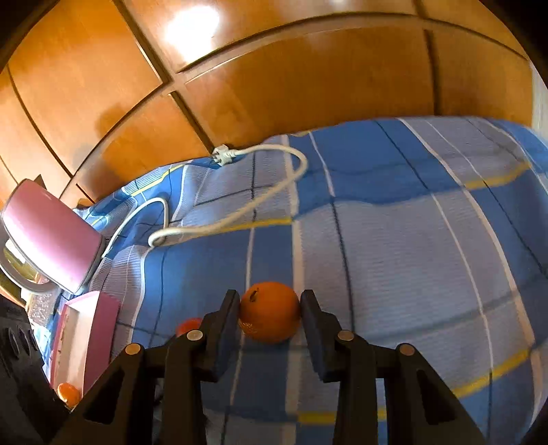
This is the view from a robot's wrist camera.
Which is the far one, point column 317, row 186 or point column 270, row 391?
Looks like point column 317, row 186.

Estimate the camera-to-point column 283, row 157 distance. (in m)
0.230 meters or so.

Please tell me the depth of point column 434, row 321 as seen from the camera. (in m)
Looks like 0.091 meters.

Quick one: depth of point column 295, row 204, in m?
Depth: 0.191 meters.

